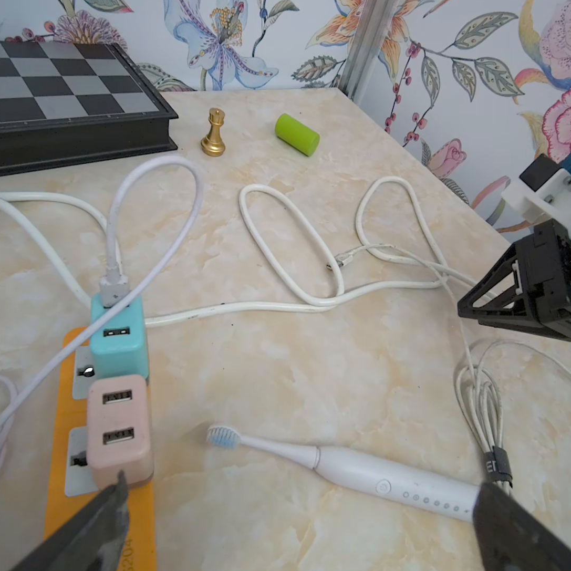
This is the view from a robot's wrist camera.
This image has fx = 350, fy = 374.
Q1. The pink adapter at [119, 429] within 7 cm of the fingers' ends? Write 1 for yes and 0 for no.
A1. 0

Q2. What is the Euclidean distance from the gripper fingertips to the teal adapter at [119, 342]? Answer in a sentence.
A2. The gap from the gripper tips to the teal adapter at [119, 342] is around 133 mm.

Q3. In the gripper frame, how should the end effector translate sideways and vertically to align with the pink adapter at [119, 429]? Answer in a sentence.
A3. The in-plane displacement from the gripper axis to the pink adapter at [119, 429] amounts to 84 mm to the left and 32 mm down.

